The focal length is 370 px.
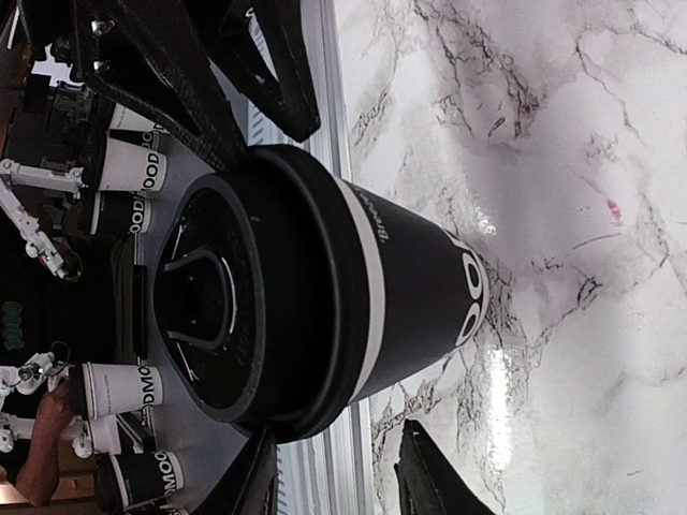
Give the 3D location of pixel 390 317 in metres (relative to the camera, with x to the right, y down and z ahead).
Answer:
(0.014, 0.015, 0.091)

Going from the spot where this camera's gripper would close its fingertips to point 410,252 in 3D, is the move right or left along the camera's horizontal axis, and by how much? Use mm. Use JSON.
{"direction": "right", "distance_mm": 20}

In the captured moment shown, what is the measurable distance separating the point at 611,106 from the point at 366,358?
14.8 centimetres

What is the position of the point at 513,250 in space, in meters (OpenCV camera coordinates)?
(0.081, -0.002, 0.156)

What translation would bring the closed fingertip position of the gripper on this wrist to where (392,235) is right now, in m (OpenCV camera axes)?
(0.014, -0.057, 0.006)

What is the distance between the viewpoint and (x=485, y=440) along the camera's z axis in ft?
0.510

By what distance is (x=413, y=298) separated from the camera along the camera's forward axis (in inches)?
3.96

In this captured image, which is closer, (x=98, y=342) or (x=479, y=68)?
(x=479, y=68)

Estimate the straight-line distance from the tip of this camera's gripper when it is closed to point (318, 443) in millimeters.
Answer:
172

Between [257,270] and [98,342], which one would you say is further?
[98,342]

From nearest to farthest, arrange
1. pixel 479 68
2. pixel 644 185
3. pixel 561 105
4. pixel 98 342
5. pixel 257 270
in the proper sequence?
1. pixel 257 270
2. pixel 644 185
3. pixel 561 105
4. pixel 479 68
5. pixel 98 342

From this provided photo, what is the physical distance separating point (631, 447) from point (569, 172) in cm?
12.3

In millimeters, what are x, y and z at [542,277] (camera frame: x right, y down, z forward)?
(91, 10, 145)

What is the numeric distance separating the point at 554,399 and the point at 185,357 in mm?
149

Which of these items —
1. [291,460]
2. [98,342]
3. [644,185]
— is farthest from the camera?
[98,342]

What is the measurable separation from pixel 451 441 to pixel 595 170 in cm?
14.8

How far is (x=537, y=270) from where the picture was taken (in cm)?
14.7

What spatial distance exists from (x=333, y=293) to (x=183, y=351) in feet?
0.199

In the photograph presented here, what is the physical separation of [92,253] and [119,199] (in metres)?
0.457

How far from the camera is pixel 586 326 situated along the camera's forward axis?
12.8 centimetres

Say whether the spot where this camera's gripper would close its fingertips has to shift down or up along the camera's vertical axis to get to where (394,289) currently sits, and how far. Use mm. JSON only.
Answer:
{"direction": "up", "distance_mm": 43}

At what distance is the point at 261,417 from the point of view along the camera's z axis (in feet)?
0.291

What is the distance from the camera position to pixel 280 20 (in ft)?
0.317

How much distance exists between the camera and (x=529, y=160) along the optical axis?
0.151 metres

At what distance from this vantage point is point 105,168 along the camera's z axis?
45.1 centimetres

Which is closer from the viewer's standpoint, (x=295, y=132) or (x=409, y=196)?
(x=295, y=132)

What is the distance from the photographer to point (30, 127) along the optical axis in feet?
7.285
